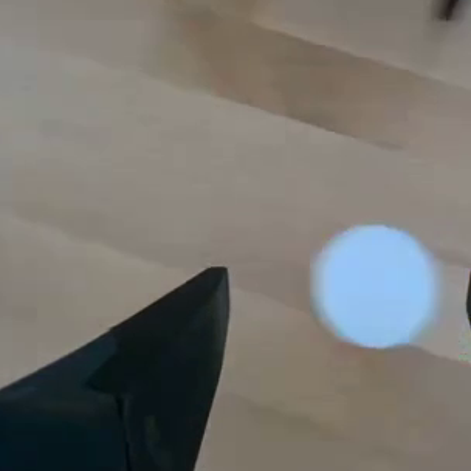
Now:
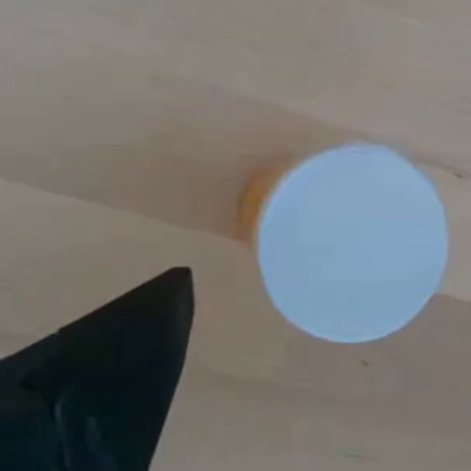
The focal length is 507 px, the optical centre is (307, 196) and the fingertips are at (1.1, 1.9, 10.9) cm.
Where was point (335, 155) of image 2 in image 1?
[358, 234]
